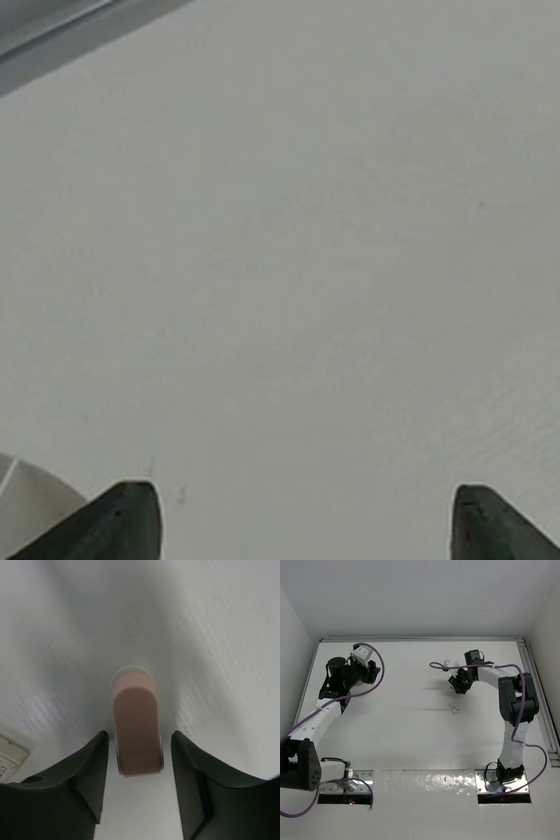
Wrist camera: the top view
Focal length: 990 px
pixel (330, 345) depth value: 39.5 cm
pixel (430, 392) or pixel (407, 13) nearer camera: pixel (430, 392)
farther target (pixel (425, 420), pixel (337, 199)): pixel (337, 199)
